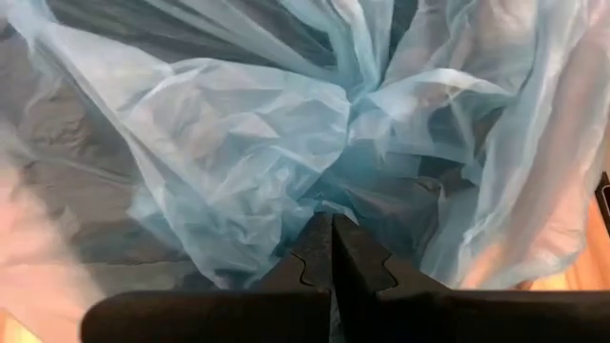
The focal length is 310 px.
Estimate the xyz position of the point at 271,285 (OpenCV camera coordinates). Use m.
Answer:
(-0.007, 0.021, 0.058)

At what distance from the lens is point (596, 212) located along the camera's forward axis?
1.246 ft

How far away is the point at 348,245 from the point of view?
7.9 cm

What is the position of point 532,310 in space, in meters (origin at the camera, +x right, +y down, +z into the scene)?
(0.026, 0.016, 0.035)

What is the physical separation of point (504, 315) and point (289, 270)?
40mm

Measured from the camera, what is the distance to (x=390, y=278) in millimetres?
62

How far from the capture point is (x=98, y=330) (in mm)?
34

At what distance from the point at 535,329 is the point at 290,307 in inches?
1.15

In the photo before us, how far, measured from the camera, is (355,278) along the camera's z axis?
2.71 inches

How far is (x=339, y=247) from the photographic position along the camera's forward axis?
8.4cm

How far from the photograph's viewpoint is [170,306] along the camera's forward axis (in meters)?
0.034

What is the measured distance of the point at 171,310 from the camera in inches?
1.35

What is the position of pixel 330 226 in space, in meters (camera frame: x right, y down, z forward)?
(0.007, 0.016, 0.093)

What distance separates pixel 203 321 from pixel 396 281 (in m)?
0.039

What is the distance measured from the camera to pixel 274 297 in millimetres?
35
